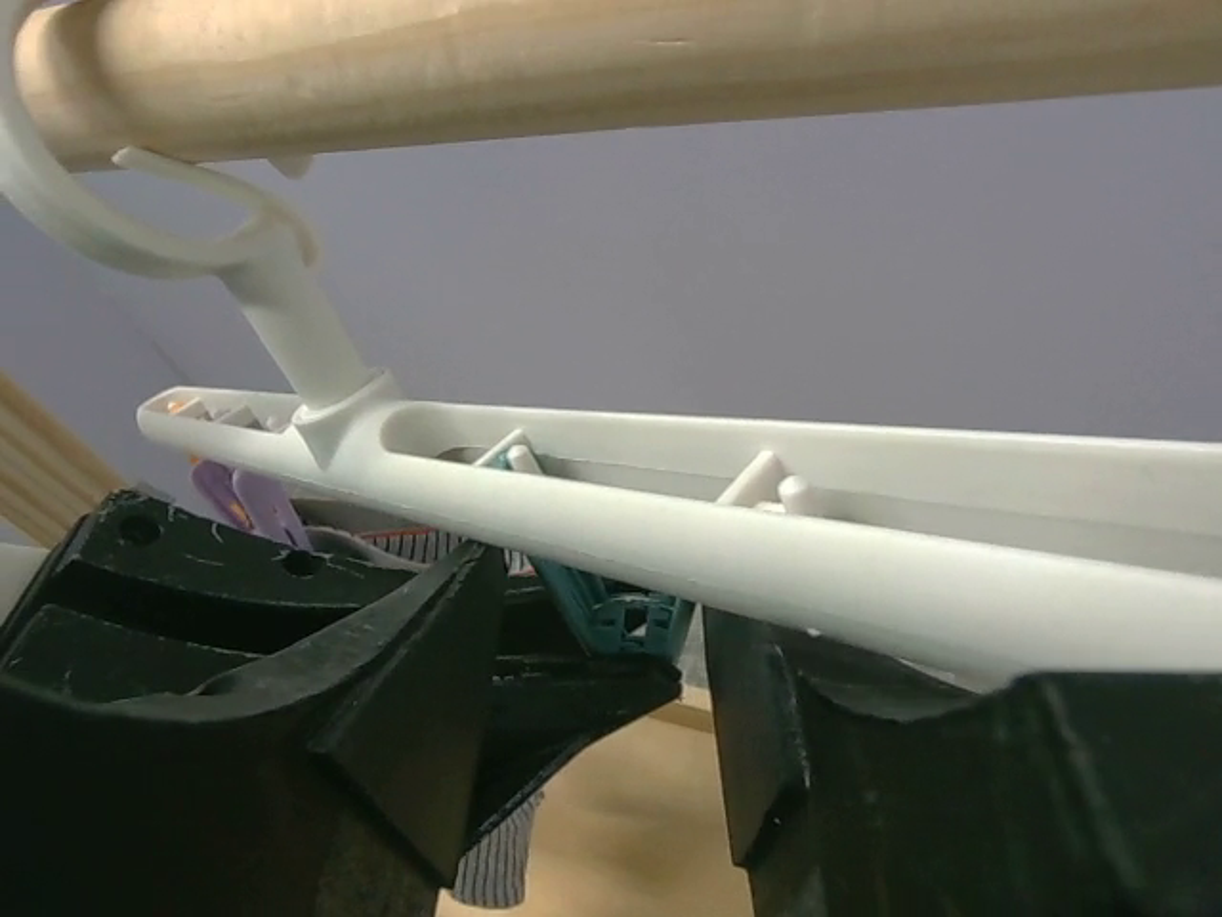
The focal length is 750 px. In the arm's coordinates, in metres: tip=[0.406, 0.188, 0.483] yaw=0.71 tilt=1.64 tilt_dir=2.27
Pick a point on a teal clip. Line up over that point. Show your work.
Teal clip: pixel (613, 621)
Where the gripper would land: (599, 547)
Offset right in the picture ≈ -0.002 m
Offset up in the picture ≈ -0.007 m
Picture right, in the arm's axes = (cos(yaw), sin(yaw)) = (cos(0.71), sin(0.71)) = (0.758, 0.652)
Picture up, in the arm's axes = (-sin(yaw), cos(yaw)) = (-0.652, 0.758)
Move = offset right * picture right + offset up * picture up = -0.002 * (0.758, 0.652) + (-0.007) * (-0.652, 0.758) = (0.003, -0.007) m
New position = tip + move = (0.406, 0.188) + (0.003, -0.007) = (0.409, 0.181) m
Distance to move = sqrt(0.003^2 + (-0.007)^2) = 0.008 m
Lined up to begin with (within 0.02 m)? 0.008 < 0.02, so yes
